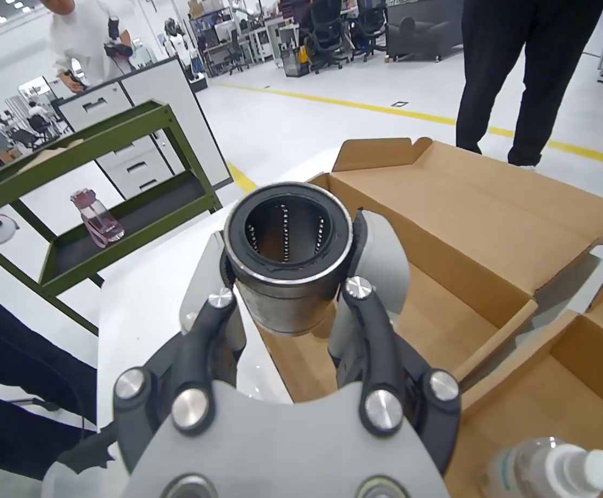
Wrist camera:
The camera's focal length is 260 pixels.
Prompt: Next, the distance between the green cart seen at (x=118, y=174) and the spot at (x=281, y=268).
(a) 80 in
(b) 162 in
Response: (a)

Prompt: Say the depth of the spot at (x=281, y=268).
(a) 2 in
(b) 4 in
Response: (b)

Prompt: i need the depth for the green cart seen at (x=118, y=174)
(a) 33 in
(b) 65 in
(c) 16 in
(d) 129 in
Response: (b)

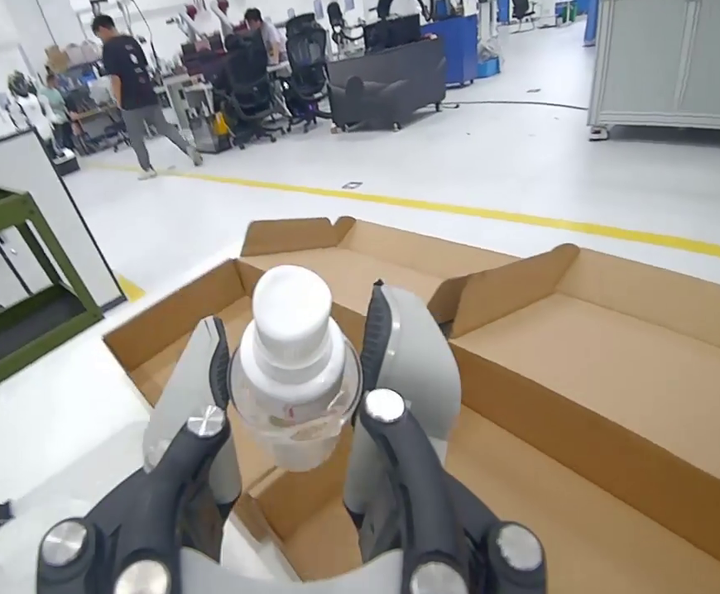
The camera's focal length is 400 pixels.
Prompt: Next, the distance between the spot at (x=535, y=213) and the spot at (x=94, y=195).
(a) 101 in
(b) 157 in
Response: (b)

Prompt: Say the depth of the spot at (x=535, y=213).
(a) 40 in
(b) 74 in
Response: (b)

Prompt: i need the depth for the spot at (x=94, y=195)
(a) 147 in
(b) 307 in
(c) 33 in
(d) 70 in
Response: (a)

